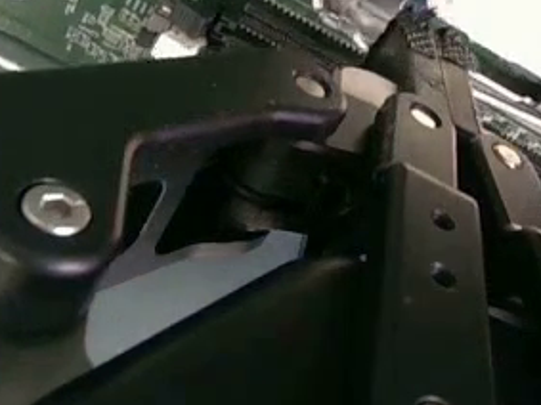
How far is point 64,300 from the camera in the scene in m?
0.072

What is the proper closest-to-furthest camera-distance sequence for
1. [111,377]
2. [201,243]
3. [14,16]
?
[111,377] < [201,243] < [14,16]

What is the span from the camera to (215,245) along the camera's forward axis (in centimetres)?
11.0

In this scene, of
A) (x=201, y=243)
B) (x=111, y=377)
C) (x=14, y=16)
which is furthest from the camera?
(x=14, y=16)

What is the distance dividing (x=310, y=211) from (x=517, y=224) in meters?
0.030

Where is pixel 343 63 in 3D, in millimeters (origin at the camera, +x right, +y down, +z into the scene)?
(17, -33, 177)

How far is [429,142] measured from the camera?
111 mm

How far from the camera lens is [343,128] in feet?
0.374

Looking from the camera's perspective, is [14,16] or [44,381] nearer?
[44,381]

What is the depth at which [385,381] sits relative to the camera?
6.7 centimetres

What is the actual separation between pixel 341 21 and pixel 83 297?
0.115 m

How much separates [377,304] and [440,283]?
12 mm

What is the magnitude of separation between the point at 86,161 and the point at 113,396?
0.98 inches

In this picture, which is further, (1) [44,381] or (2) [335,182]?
(2) [335,182]

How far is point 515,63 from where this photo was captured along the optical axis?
0.167m

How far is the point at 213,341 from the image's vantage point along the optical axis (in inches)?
2.88

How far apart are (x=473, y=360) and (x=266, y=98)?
0.046 metres

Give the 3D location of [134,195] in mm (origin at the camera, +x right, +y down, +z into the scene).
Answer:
(-16, -1, 96)

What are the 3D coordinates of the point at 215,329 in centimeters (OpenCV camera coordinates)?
(-0.5, 1.2, 7.4)

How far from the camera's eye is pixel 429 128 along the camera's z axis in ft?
0.376

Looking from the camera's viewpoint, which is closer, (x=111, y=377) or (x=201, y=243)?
(x=111, y=377)

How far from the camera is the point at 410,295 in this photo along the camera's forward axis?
0.077m
